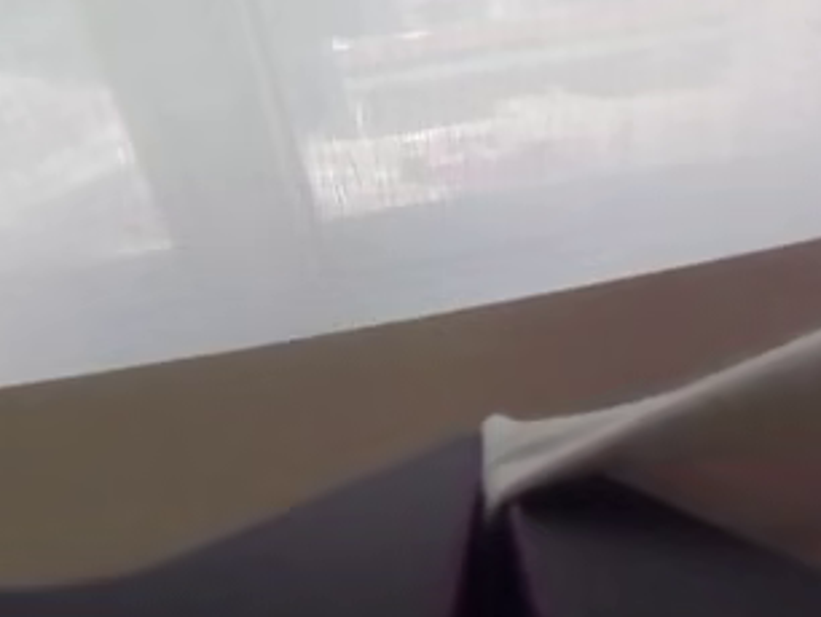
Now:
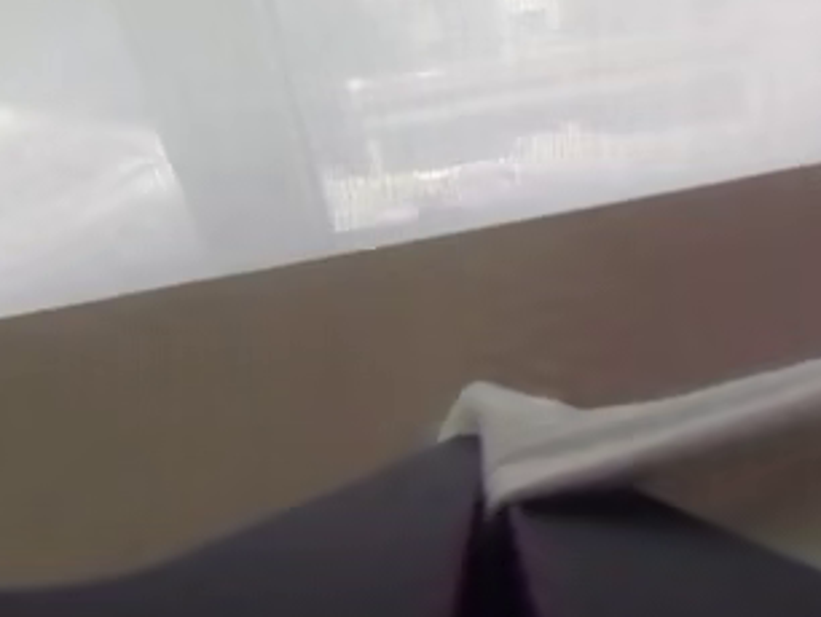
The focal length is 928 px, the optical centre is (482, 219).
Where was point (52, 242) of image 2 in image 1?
[2, 255]
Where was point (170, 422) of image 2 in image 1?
[118, 570]
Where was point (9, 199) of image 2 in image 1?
out of view
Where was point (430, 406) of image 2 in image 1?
hidden
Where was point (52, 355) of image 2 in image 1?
out of view
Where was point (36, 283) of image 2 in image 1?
out of view
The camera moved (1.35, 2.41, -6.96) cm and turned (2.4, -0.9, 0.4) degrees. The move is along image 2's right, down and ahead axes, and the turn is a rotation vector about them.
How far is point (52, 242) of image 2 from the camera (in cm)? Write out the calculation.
In image 1: (2, 255)
Lens distortion: too large to triangulate
Estimated depth ≈ 49.8 cm
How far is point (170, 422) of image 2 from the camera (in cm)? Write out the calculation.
In image 1: (118, 570)
Lens distortion: too large to triangulate
Estimated depth ≈ 23.6 cm
